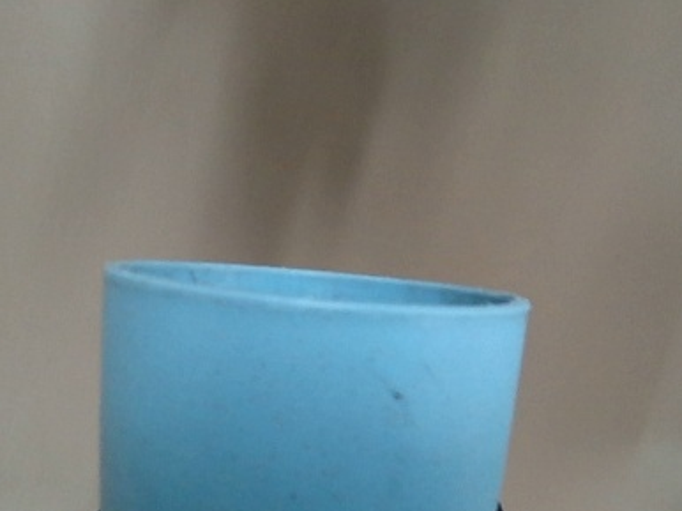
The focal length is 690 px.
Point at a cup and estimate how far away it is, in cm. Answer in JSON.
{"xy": [306, 425], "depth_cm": 11.1}
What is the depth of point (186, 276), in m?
0.178
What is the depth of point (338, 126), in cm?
43.6
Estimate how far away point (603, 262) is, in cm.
48.9
